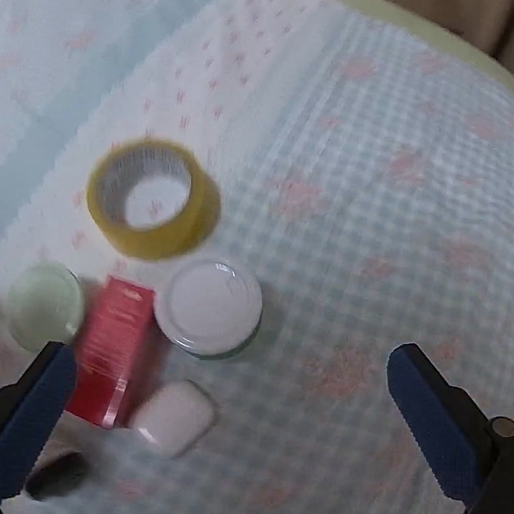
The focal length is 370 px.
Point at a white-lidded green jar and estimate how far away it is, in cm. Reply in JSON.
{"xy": [211, 307], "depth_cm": 23.1}
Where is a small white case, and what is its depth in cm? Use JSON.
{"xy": [176, 418], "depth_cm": 22.7}
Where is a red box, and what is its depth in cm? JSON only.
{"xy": [114, 352], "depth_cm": 22.6}
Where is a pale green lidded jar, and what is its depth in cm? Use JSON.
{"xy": [45, 307], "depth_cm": 24.5}
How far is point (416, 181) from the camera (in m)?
0.32
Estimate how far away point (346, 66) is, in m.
0.39
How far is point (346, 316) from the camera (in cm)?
27.0
